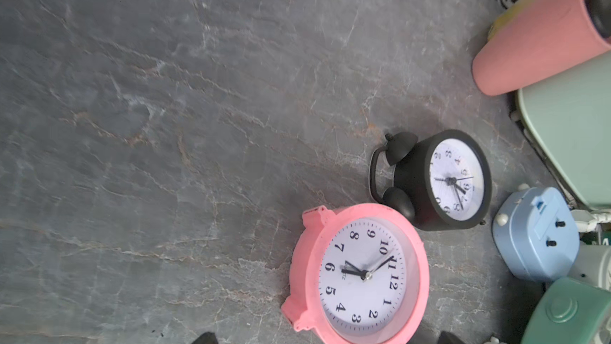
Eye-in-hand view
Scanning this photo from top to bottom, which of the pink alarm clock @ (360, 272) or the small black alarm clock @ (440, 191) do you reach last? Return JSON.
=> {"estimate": "the pink alarm clock"}
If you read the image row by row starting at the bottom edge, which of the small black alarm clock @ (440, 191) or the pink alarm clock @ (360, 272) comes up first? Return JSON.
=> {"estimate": "the pink alarm clock"}
